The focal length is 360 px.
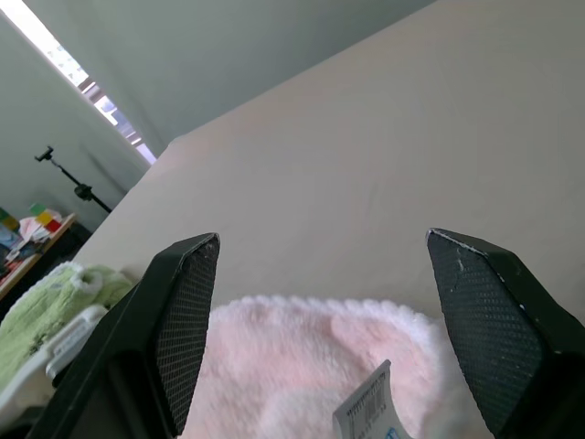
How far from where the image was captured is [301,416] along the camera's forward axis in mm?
190

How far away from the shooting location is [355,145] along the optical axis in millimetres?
387

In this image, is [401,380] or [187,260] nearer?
[187,260]

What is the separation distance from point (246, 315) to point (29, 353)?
0.271 metres

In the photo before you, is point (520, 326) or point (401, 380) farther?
point (401, 380)

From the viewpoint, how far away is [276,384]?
215 millimetres

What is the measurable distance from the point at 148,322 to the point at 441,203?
23.3 centimetres

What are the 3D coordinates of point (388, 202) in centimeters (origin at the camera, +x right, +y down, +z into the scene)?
(7.8, -1.3, 28.7)

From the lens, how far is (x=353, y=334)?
0.209m

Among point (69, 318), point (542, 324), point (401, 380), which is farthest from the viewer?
point (69, 318)

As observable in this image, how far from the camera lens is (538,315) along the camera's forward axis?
0.062 metres

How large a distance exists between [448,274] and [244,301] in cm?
21.9

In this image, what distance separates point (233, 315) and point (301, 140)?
0.277 metres

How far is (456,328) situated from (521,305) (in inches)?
1.01

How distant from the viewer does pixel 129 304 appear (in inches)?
2.56

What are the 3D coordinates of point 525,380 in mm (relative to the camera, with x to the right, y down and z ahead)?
(41, 28, 62)

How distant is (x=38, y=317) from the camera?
0.431m

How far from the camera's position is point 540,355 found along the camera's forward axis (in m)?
0.059

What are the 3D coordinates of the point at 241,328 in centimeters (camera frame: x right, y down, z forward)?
(-3.6, 8.1, 26.3)

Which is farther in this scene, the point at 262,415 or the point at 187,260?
the point at 262,415

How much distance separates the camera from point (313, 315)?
0.238m

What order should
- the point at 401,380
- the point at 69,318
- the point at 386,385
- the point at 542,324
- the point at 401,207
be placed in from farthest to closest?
the point at 69,318
the point at 401,207
the point at 401,380
the point at 386,385
the point at 542,324
